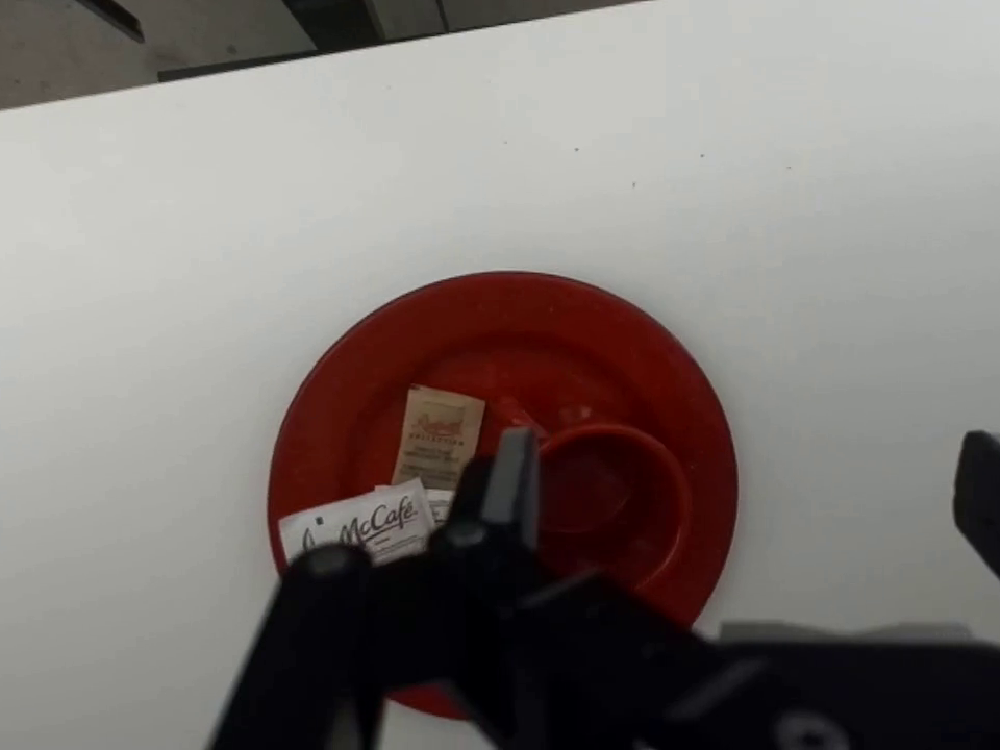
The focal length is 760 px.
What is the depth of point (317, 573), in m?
0.105
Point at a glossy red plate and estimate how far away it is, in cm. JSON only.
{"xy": [531, 340], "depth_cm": 42.2}
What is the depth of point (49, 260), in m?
0.395
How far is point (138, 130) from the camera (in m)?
0.391
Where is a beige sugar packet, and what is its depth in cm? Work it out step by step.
Position in the image: (444, 415)
Opposite edges: (429, 490), (448, 392)
Size in the image = √((448 - 429)² + (490 - 392)²) = 100 px
Real size ≈ 5.8 cm
Depth = focal length × real size / size in the image = 760 × 5.8 / 100 = 44.1 cm
